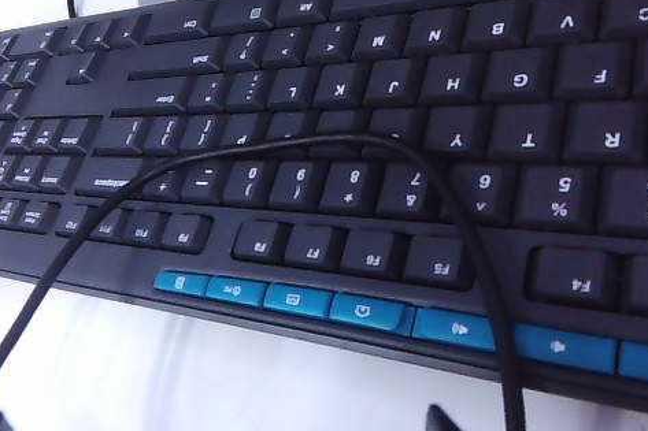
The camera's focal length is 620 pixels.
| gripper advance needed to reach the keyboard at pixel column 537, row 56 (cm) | 11 |
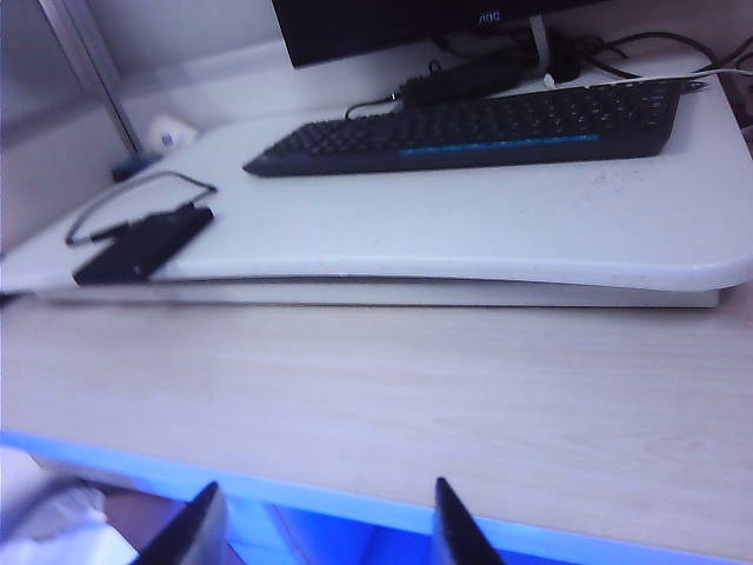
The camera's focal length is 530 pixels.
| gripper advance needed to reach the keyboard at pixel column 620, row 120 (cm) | 38 |
